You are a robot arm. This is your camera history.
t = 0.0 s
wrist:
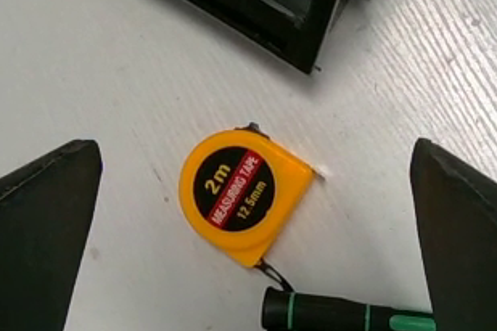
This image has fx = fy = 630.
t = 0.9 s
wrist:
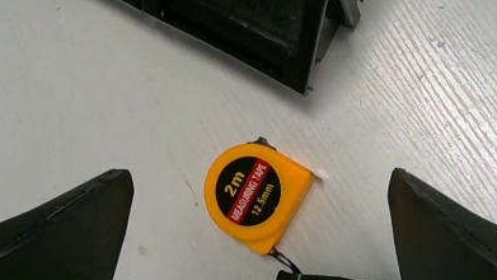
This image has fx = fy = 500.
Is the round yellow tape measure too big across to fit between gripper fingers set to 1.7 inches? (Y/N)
Y
